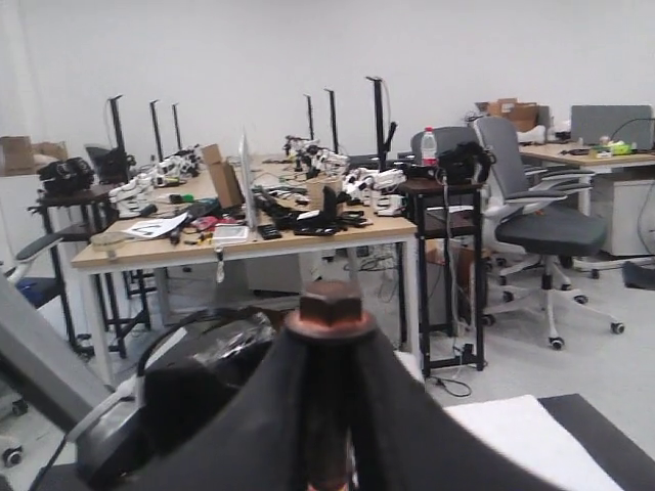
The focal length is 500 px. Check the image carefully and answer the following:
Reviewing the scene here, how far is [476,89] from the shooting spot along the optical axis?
194.33 inches

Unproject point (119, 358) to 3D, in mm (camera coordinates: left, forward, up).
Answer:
(1090, 2625, -708)

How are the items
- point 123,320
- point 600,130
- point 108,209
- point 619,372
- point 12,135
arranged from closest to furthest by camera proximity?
point 619,372, point 108,209, point 123,320, point 600,130, point 12,135

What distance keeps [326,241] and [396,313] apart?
1.196 meters

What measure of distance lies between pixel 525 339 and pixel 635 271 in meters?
1.210

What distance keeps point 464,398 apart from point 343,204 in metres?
0.940

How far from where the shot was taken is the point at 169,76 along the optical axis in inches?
186.69

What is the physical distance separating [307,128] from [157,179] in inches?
98.55

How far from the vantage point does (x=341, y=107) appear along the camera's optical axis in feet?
16.137

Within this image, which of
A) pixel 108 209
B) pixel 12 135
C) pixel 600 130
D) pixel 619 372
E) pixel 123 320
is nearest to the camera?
pixel 619 372

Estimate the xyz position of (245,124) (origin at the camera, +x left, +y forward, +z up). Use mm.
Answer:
(816, 4898, 963)

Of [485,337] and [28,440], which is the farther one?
[485,337]

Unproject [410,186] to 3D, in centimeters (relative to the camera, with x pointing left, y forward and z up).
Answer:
(-34.6, 209.6, 15.1)

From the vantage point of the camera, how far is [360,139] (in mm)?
4993

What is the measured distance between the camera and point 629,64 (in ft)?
15.714

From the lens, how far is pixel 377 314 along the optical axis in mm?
2860

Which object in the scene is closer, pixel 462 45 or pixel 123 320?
pixel 123 320

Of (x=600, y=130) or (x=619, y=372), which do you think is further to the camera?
(x=600, y=130)

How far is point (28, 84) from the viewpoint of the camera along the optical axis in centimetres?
468.1

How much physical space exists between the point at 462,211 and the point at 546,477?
1.770m

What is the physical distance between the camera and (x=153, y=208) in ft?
7.986

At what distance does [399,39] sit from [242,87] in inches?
61.99

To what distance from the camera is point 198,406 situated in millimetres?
268
